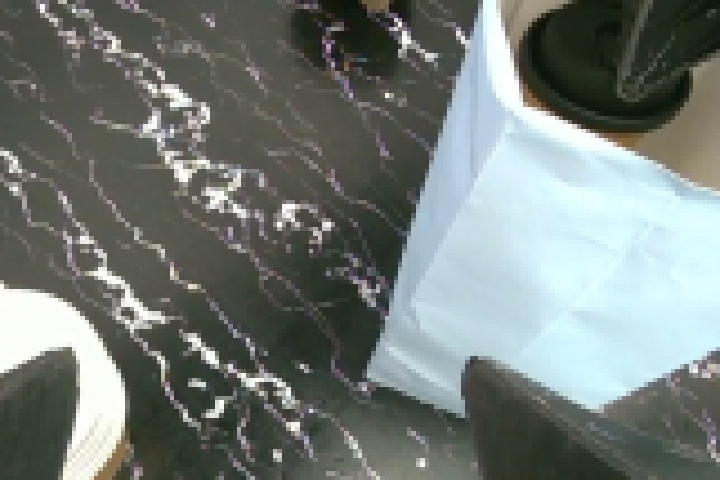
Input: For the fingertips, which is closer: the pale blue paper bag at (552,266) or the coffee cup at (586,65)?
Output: the pale blue paper bag
